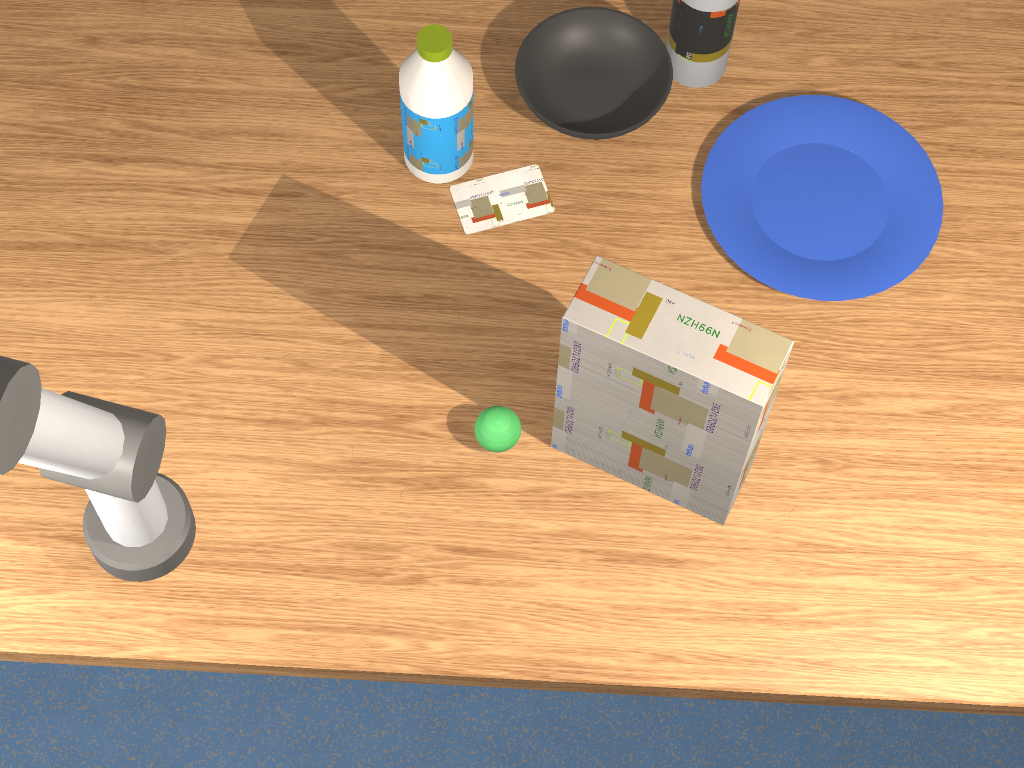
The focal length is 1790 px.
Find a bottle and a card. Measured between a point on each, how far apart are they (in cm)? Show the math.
Bottle: pixel (437, 108), depth ≈ 154.0 cm
Card: pixel (501, 199), depth ≈ 164.0 cm
Gap in the image plane ≈ 8.7 cm
Depth gap = 164.0 − 154.0 = 10.0 cm
Distance = √(gap in the image plane² + depth gap²) = √(8.7² + 10.0²) = 13.3 cm
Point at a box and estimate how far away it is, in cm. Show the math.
Pixel: (664, 388)
Edges: (560, 347), (761, 434)
Apparent size = √((761 − 560)² + (434 − 347)²) = 219 px
Physical size ≈ 16.5 cm
Depth = focal length × physical size ÷ apparent size = 1790 × 16.5 ÷ 219 = 134.9 cm
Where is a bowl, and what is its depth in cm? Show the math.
Pixel: (593, 72)
Edges: (515, 73), (672, 73)
Apparent size = 672 − 515 = 157 px
Physical size ≈ 14.7 cm
Depth = focal length × physical size ÷ apparent size = 1790 × 14.7 ÷ 157 = 167.6 cm
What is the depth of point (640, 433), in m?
1.426
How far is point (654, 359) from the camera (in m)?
1.309
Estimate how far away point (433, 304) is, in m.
1.591
